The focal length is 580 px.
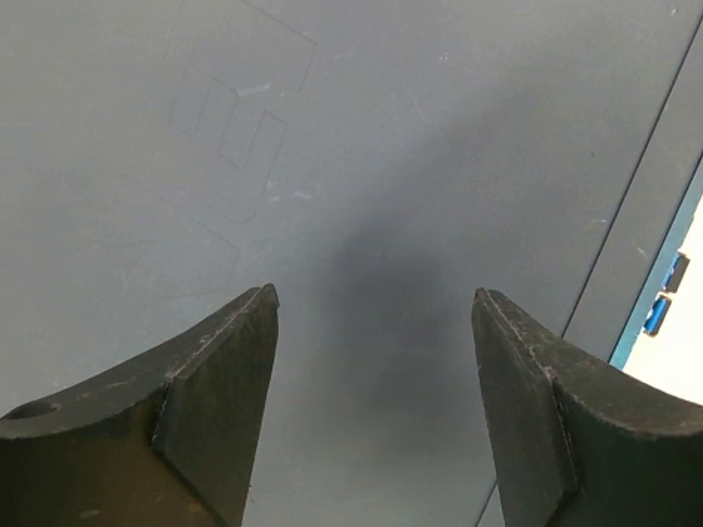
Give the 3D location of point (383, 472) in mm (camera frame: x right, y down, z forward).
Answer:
(11, 68, 191)

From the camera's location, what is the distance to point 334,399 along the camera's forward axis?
192mm

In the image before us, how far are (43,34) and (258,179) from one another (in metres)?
0.09

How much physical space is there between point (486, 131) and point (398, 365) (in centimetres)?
7.8

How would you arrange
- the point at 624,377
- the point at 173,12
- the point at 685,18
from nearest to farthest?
the point at 624,377 < the point at 685,18 < the point at 173,12

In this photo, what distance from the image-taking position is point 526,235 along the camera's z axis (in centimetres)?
17.3

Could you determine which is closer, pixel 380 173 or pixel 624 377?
pixel 624 377

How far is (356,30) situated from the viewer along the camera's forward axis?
0.18m

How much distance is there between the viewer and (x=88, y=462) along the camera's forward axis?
6.5cm

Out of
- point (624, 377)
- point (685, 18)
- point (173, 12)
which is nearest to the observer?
point (624, 377)

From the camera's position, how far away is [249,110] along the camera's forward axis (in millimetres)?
187

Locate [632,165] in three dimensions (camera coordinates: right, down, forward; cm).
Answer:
(8.2, -2.9, 16.4)

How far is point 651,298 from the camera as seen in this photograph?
16.7 centimetres

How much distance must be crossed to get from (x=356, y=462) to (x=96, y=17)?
170 mm

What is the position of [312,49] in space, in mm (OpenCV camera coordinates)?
(-12, -67, 180)

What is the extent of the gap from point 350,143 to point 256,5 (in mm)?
53

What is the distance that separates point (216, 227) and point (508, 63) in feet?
0.35

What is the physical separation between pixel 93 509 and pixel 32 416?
0.02 meters

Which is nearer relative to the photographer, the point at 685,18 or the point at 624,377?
the point at 624,377

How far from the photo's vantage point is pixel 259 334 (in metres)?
0.14

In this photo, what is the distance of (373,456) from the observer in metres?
0.19

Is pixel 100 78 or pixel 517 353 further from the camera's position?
pixel 100 78

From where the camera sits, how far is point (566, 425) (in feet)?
0.23
